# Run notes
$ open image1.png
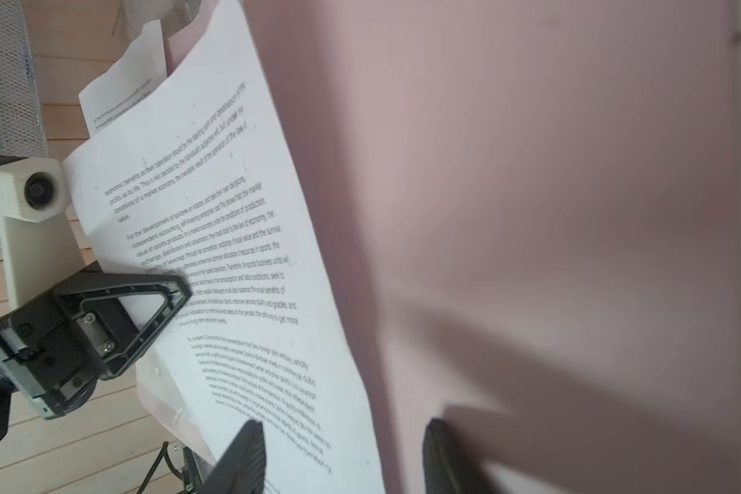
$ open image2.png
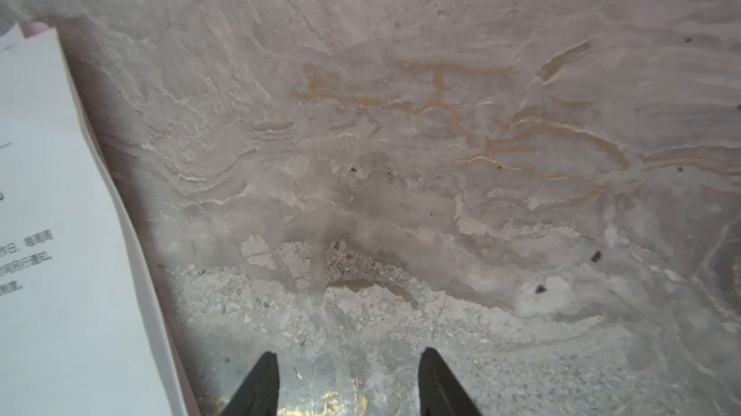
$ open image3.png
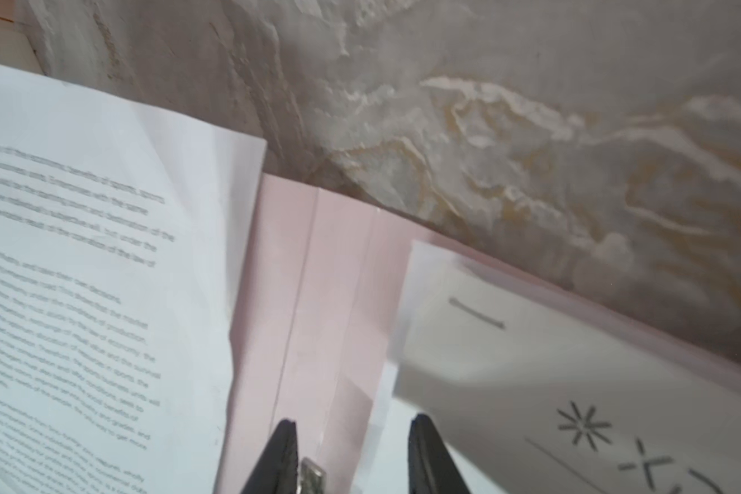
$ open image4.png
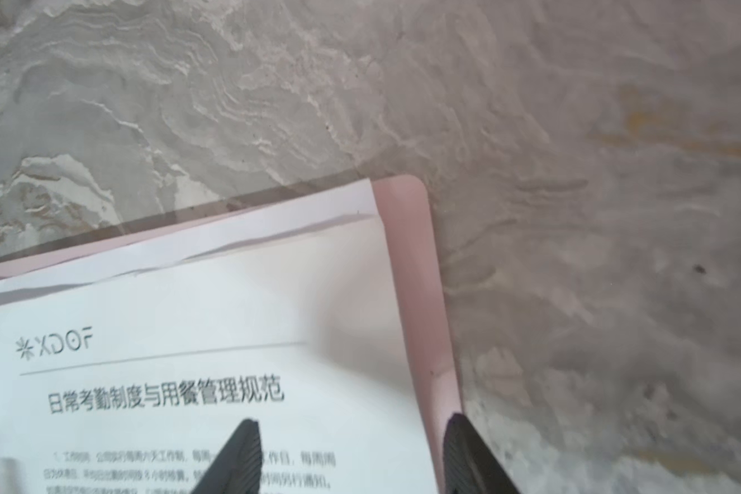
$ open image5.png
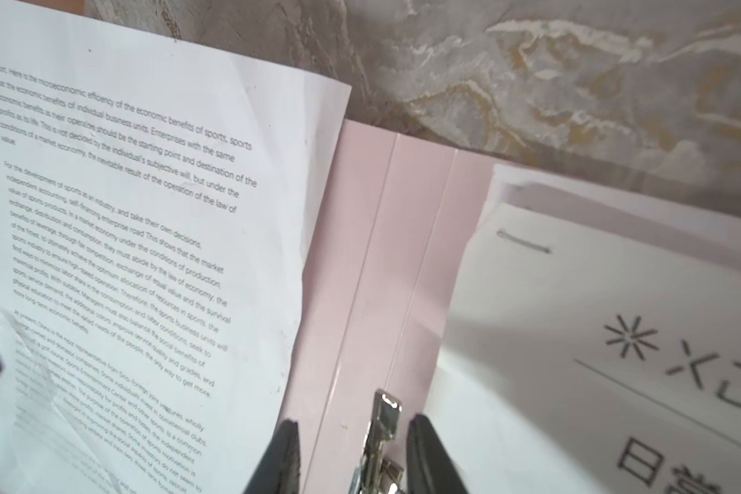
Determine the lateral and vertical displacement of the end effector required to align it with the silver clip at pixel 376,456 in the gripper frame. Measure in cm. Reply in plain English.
It needs 1.3 cm to the right and 4.0 cm down.

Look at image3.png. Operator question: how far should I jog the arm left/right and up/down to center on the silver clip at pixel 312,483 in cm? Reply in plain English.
Move 0.9 cm to the left and 4.5 cm down to align with the silver clip at pixel 312,483.

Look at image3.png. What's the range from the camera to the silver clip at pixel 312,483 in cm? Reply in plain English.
Somewhere near 13.0 cm.

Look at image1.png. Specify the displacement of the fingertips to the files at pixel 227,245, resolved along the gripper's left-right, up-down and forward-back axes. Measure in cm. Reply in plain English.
Estimate: 5.1 cm to the left, 0.2 cm up and 9.0 cm forward.

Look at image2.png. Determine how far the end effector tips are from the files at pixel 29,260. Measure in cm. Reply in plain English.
I estimate 14.0 cm.

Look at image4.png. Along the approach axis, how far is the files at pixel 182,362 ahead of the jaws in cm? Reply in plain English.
4.4 cm.

